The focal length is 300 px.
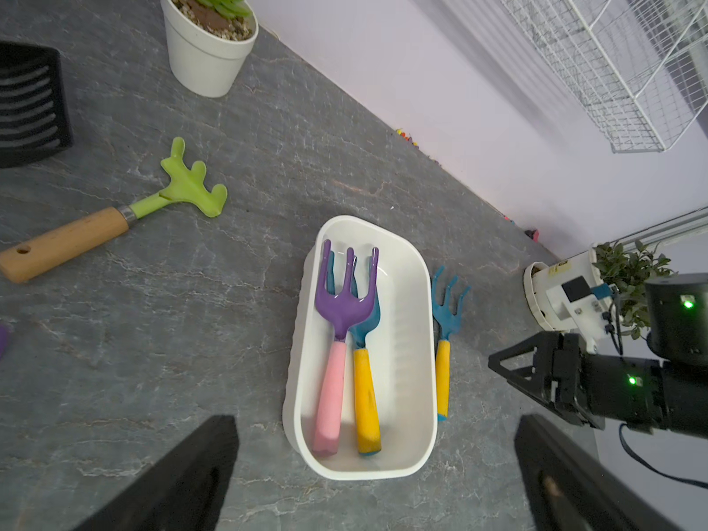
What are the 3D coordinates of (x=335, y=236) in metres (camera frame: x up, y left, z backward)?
(0.034, 0.021, -0.369)

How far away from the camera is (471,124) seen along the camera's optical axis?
56.7cm

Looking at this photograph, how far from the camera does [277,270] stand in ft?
1.152

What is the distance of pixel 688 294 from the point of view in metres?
0.208

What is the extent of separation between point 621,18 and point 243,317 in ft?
2.099

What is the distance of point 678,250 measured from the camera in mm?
652

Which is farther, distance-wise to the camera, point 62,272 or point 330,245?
point 330,245

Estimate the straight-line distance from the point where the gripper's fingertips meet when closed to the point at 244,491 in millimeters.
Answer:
241

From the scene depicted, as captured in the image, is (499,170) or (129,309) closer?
(129,309)

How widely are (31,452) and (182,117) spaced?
31.2 centimetres

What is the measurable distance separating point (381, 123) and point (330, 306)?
36.9cm

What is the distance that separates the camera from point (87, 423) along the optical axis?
0.768 feet

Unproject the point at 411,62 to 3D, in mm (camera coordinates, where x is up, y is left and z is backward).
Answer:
(324, -99, -498)

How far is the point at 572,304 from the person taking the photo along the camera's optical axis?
1.091 ft

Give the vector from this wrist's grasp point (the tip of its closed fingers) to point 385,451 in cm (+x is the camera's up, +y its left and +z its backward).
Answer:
(-13.8, -2.9, -22.7)

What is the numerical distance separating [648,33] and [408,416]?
0.609 m

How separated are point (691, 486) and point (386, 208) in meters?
0.710

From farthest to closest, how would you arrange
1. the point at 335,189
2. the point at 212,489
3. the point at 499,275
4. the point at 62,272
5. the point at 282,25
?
1. the point at 499,275
2. the point at 282,25
3. the point at 335,189
4. the point at 62,272
5. the point at 212,489

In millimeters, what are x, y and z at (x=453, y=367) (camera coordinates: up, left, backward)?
(-144, -152, -448)

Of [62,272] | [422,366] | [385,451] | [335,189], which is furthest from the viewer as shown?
[335,189]

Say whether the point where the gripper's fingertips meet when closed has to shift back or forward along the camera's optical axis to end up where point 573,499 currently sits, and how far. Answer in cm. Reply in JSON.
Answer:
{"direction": "back", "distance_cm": 3.1}

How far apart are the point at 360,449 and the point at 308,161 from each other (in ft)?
1.143

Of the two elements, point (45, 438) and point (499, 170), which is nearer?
point (45, 438)

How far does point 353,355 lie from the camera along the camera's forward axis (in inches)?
14.42

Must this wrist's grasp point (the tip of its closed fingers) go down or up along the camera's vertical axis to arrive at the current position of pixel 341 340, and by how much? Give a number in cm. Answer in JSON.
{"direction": "down", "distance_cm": 2.8}

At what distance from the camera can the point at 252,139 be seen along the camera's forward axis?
0.394 metres

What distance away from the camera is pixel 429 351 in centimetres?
35.1
